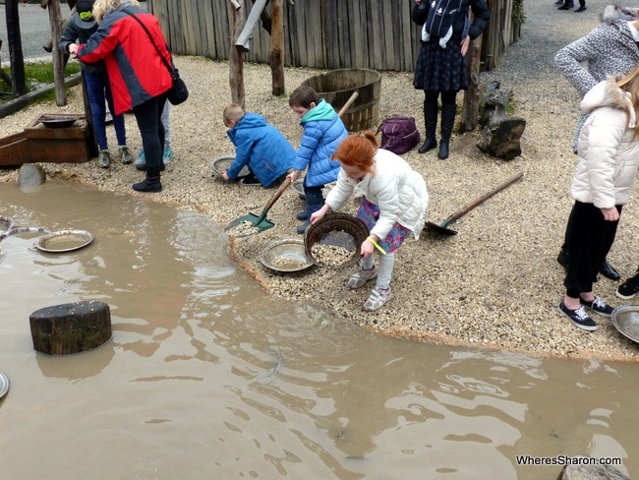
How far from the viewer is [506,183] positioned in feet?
19.1

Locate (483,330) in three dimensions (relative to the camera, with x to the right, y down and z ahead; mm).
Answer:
(1103, 606, 4180)

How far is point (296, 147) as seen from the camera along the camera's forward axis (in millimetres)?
7234

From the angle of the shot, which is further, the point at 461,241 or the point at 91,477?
the point at 461,241

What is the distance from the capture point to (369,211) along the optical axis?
4371 millimetres

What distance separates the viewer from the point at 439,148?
6.58m

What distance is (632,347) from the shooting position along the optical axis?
3.97 meters

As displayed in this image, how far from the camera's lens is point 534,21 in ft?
38.9

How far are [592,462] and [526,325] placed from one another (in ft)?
4.00

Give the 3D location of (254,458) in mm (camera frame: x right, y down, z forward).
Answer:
(-336, 1124, 3189)

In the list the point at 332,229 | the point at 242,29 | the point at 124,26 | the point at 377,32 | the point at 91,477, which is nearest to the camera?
the point at 91,477

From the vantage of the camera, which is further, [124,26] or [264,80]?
[264,80]

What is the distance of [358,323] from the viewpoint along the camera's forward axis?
171 inches

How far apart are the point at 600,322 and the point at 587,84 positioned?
5.27 ft

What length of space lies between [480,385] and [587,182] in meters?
1.38

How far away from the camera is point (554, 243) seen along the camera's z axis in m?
4.98

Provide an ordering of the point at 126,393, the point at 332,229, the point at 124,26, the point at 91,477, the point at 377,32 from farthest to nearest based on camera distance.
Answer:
the point at 377,32, the point at 124,26, the point at 332,229, the point at 126,393, the point at 91,477

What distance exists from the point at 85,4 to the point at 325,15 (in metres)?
4.56

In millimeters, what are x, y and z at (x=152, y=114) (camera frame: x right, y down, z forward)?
(-1622, -1220, 6039)

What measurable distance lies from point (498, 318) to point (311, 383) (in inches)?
56.2

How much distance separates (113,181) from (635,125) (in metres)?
5.06

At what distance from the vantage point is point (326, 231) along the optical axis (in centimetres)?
455
